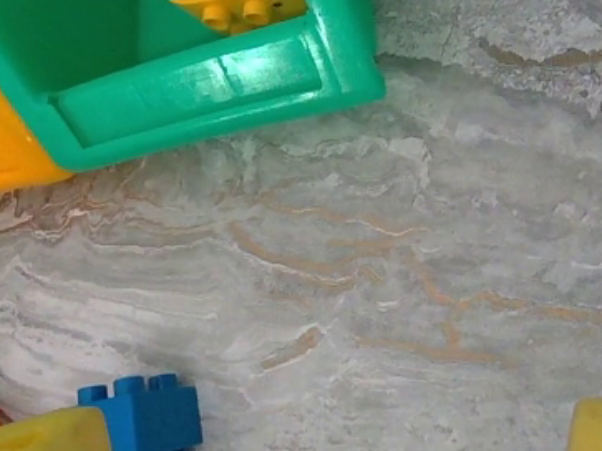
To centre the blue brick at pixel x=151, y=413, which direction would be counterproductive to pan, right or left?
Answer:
right
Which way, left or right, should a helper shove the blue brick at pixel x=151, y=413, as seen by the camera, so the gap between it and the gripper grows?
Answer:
left
